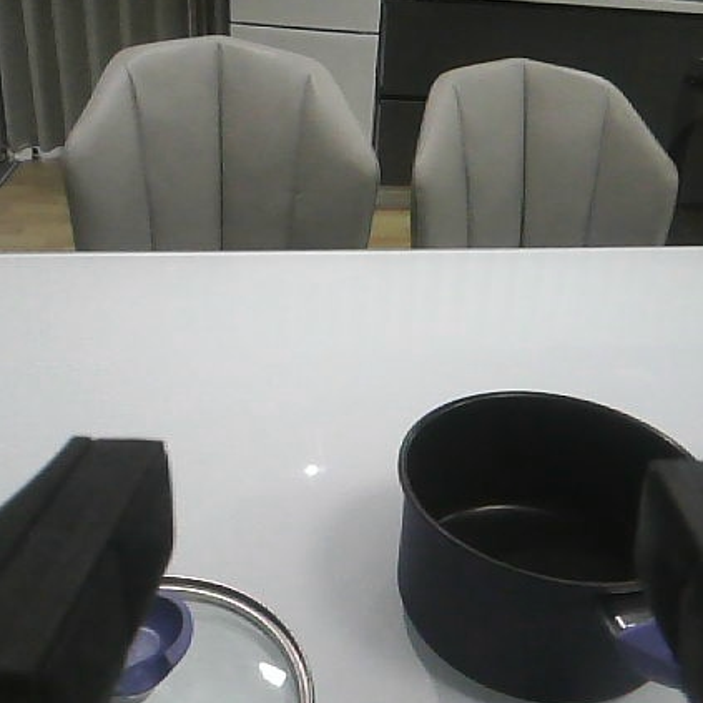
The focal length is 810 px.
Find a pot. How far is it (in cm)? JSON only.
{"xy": [517, 582], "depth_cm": 36.9}
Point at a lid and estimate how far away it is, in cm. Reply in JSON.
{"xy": [240, 688], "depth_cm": 40.1}
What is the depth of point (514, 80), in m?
1.439
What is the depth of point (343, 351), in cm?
73.7
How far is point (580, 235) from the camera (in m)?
1.452
